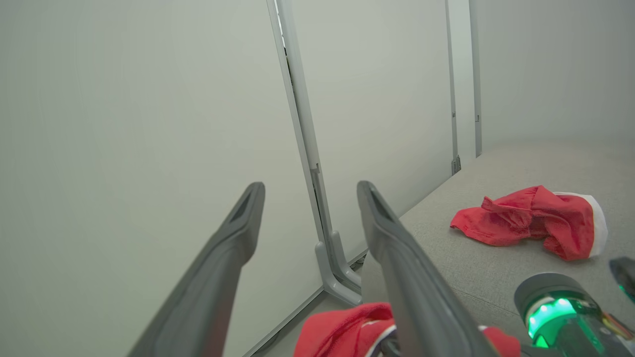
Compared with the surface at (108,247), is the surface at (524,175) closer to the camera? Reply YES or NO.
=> NO
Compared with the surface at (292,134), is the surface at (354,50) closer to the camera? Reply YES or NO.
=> NO
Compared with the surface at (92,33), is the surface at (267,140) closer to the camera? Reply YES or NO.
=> NO
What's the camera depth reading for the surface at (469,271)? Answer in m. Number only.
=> 0.431
